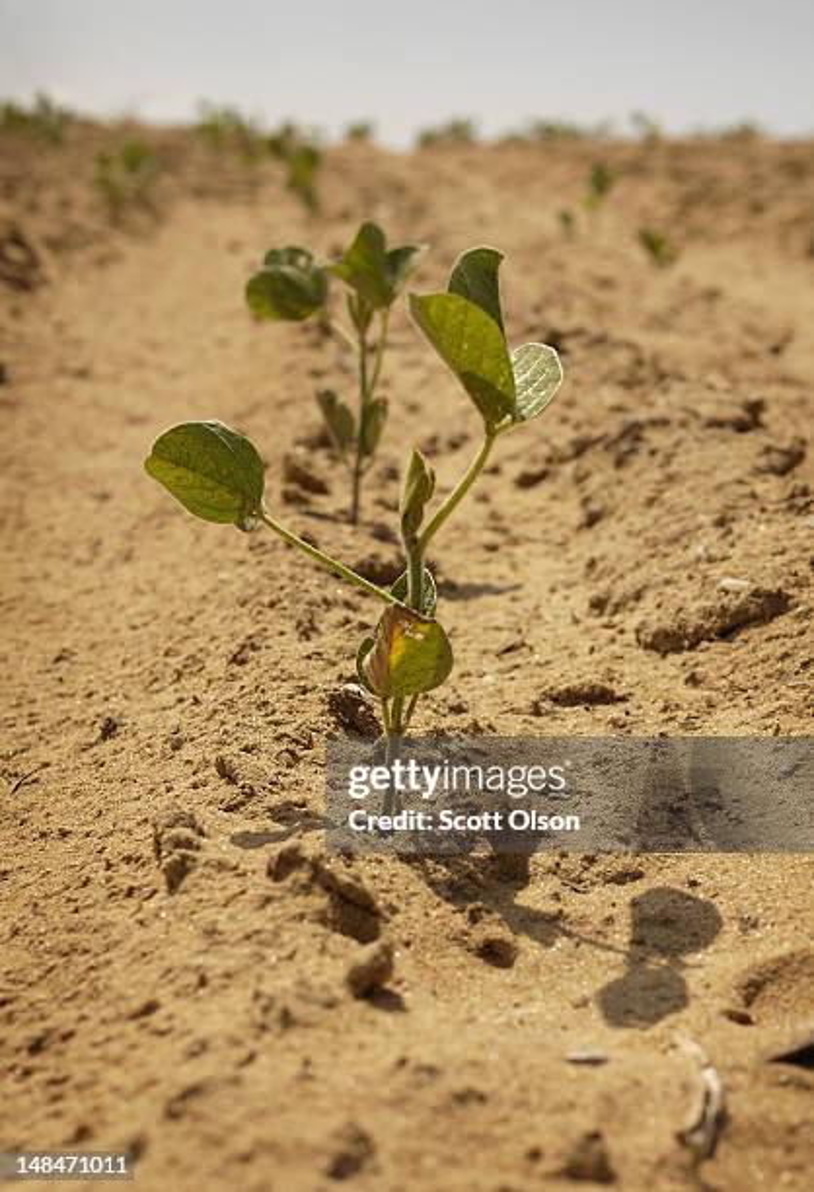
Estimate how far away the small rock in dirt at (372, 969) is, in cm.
140.6
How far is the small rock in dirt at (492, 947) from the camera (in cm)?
157.0
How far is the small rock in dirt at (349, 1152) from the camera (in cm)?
112.2
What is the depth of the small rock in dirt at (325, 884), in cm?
153.1
